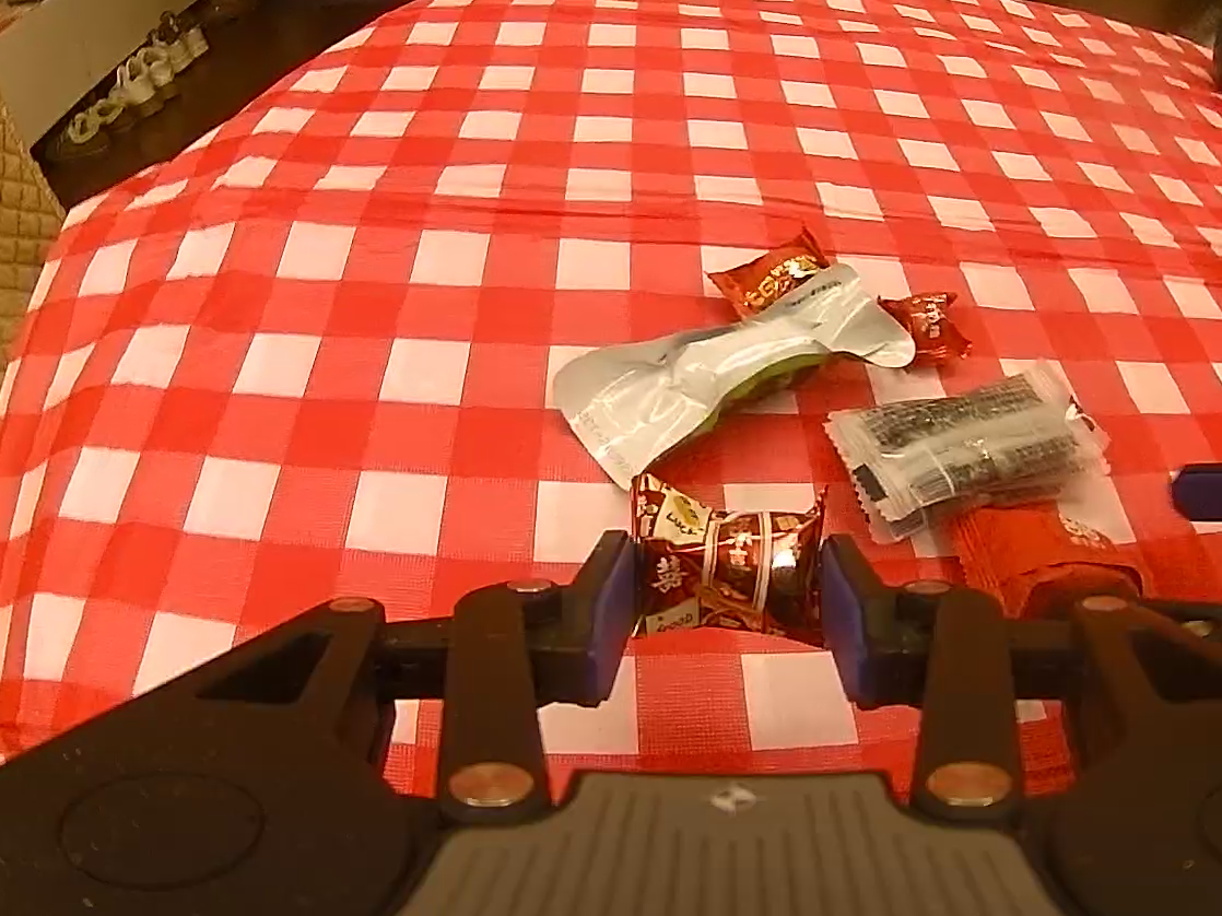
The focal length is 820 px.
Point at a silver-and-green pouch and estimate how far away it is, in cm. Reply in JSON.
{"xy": [720, 373], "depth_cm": 24.2}
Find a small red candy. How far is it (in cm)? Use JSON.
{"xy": [930, 326], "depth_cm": 28.0}
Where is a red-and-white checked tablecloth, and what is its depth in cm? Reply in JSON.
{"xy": [425, 340], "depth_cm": 26.5}
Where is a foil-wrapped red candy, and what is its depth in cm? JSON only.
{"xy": [728, 572], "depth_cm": 14.5}
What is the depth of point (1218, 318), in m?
0.334
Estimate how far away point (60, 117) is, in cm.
147.7
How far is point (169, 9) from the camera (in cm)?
187.2
